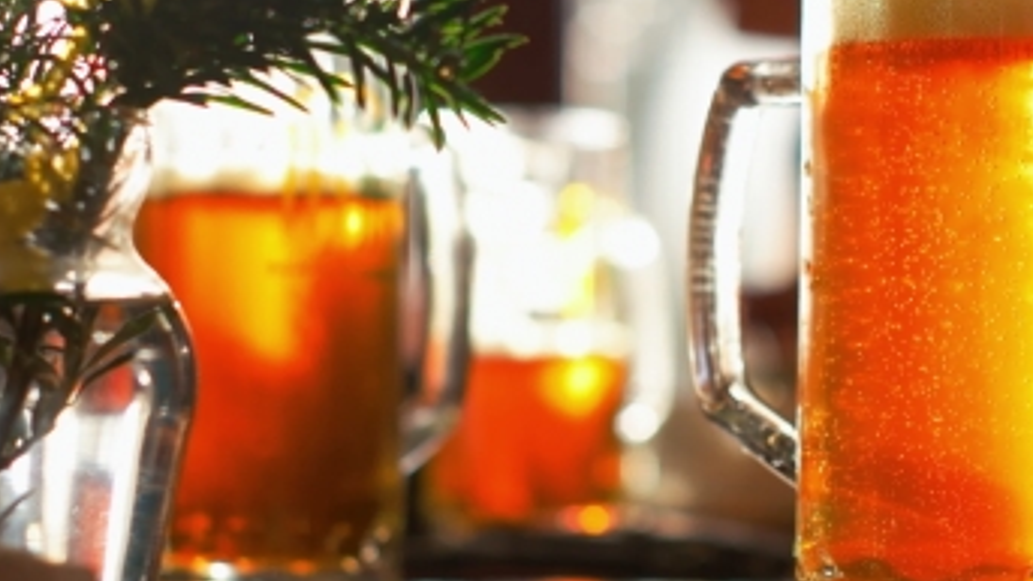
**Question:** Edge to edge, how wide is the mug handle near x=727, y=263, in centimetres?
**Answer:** Looks like 2.9 centimetres.

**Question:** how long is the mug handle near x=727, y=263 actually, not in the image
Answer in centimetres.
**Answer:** Maybe 9.6 centimetres.

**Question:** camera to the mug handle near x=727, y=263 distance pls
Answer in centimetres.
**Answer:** The camera is 90.8 centimetres from the mug handle near x=727, y=263.

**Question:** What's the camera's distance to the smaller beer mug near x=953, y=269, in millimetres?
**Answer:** It's about 824 millimetres away.

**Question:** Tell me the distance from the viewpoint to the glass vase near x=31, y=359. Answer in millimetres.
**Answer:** 771 millimetres, roughly.

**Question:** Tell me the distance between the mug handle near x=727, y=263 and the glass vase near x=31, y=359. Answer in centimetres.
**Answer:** Straight line: 20.4 centimetres.

